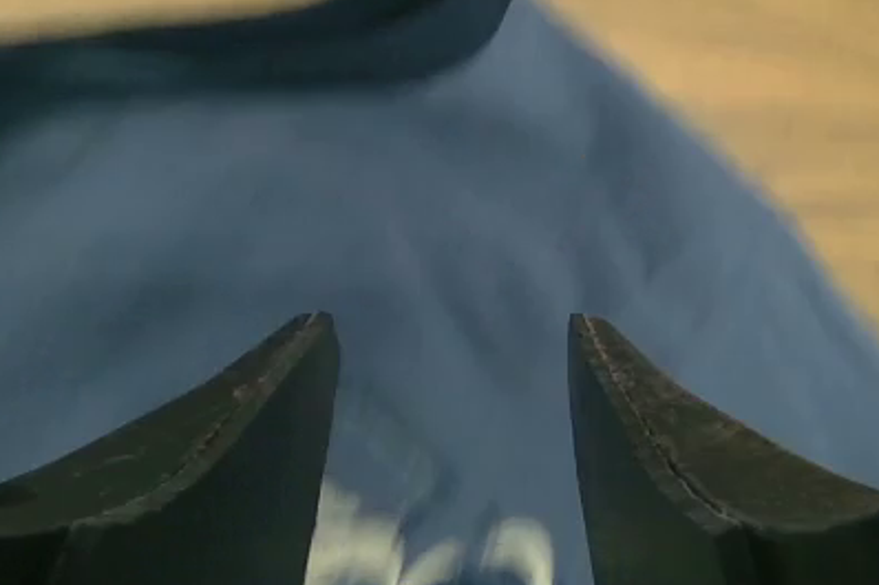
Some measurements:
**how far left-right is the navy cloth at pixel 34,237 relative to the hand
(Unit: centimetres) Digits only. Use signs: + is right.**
-9.9

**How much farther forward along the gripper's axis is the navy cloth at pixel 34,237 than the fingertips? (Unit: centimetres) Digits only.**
4.5

